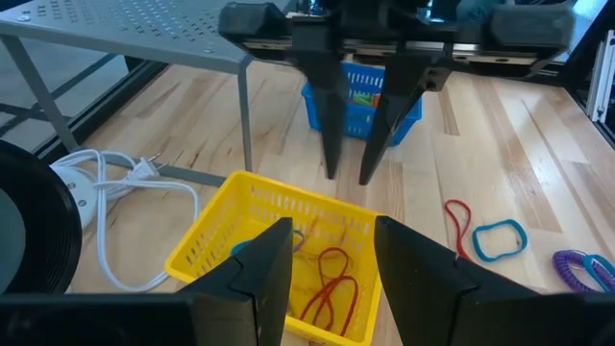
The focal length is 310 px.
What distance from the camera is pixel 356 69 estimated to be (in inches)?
18.30

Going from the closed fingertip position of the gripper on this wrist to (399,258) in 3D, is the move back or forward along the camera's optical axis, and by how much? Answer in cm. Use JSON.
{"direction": "back", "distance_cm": 2.5}

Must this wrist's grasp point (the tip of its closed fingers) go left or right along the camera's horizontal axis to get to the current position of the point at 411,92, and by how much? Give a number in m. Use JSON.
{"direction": "right", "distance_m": 0.044}

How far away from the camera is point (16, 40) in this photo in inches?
11.37

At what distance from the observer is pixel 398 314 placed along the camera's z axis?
87mm

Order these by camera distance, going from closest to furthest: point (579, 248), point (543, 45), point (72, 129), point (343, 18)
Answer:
point (543, 45) < point (343, 18) < point (579, 248) < point (72, 129)

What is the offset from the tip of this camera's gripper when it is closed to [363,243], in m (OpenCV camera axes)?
(0.040, 0.044, 0.179)

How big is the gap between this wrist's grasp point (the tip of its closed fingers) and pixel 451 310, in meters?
0.052

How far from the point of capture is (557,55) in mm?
137

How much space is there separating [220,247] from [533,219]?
347mm

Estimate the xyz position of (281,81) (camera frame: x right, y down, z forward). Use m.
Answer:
(-0.048, -0.161, 0.528)

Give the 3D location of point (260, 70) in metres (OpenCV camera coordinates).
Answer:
(-0.086, -0.186, 0.549)

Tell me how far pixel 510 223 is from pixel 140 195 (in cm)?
41.1

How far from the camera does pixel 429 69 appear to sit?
157 millimetres

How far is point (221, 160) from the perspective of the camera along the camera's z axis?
385 mm

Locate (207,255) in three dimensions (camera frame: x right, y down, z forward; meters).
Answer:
(-0.088, 0.068, 0.268)

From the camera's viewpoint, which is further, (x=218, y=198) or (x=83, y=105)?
(x=83, y=105)

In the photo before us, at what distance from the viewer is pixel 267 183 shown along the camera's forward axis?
287 mm

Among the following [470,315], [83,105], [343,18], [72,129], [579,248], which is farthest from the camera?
[83,105]

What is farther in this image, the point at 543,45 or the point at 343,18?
the point at 343,18

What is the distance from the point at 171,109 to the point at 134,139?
7.7 cm

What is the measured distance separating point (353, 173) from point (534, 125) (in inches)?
13.05

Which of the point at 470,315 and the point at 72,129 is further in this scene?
the point at 72,129

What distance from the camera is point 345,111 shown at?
0.650 feet

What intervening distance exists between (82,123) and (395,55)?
0.402 m

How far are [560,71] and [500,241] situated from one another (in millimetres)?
463

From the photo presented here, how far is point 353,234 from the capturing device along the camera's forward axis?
0.288 metres
